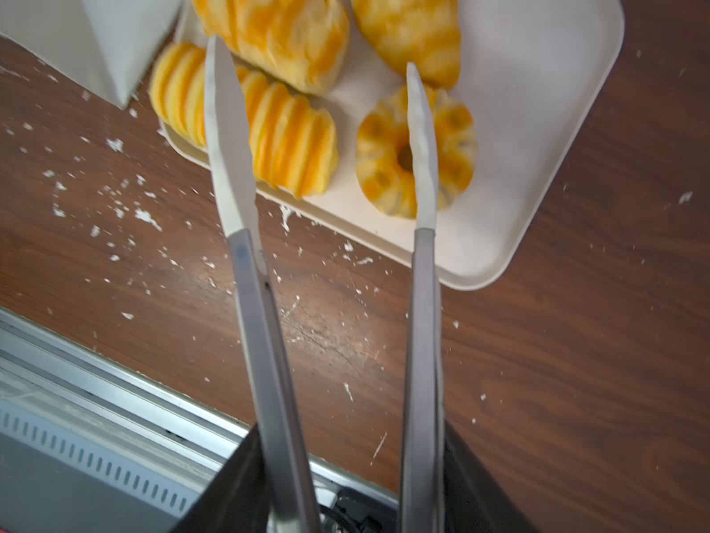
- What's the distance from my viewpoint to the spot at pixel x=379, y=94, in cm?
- About 26.8 cm.
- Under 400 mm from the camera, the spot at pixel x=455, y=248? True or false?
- True
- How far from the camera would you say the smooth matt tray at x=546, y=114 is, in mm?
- Somewhere near 265 mm.
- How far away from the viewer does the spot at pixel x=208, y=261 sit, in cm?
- About 28.2 cm.
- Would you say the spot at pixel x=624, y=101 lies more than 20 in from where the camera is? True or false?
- False
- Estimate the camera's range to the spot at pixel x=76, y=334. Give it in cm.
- The camera is 27.6 cm from the spot at pixel x=76, y=334.
